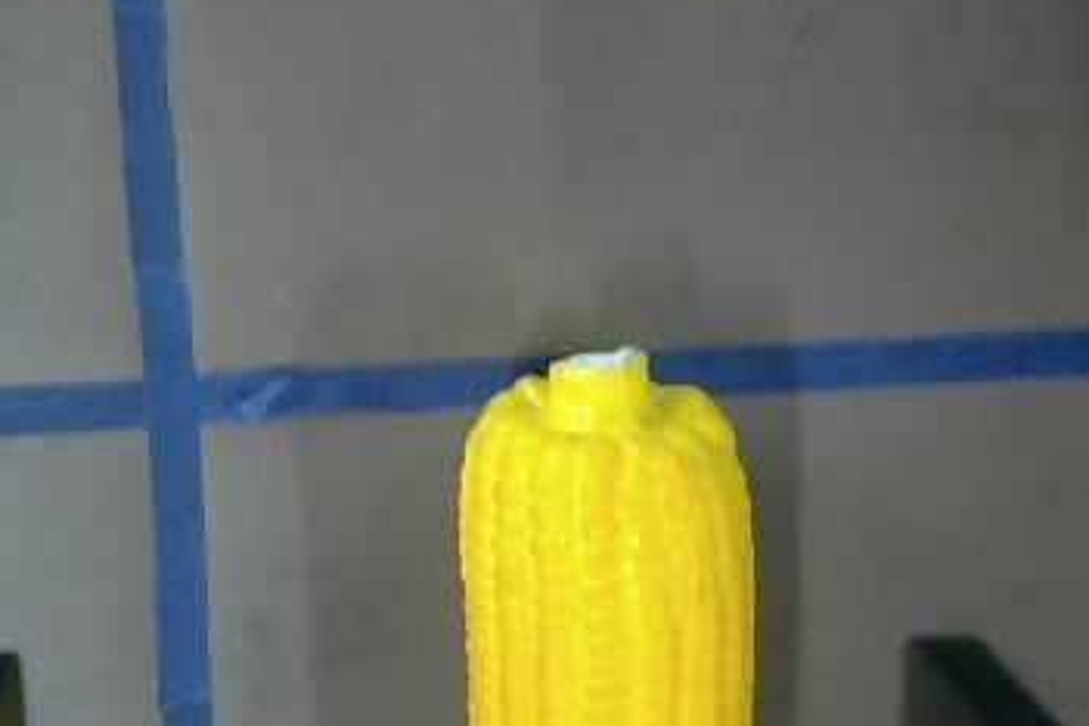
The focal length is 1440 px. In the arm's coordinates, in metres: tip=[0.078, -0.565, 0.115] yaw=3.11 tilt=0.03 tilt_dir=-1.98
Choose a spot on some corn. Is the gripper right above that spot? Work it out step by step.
Corn: at (606, 544)
Where the gripper would land: (407, 416)
Error right in the picture: about 0.030 m
Error up in the picture: about -0.011 m
Picture right, in the arm's axes = (cos(yaw), sin(yaw)) = (cos(3.11), sin(3.11)) = (-1.000, 0.032)
Picture up, in the arm's axes = (-sin(yaw), cos(yaw)) = (-0.032, -1.000)
Move = error right * picture right + error up * picture up = 0.030 * (-1.000, 0.032) + (-0.011) * (-0.032, -1.000) = (-0.030, 0.012) m
New position = tip + move = (0.078, -0.565) + (-0.030, 0.012) = (0.048, -0.553) m
Length of the move = sqrt((-0.030)^2 + 0.012^2) = 0.032 m
Lined up (within 0.02 m)? 0.032 >= 0.02, so no
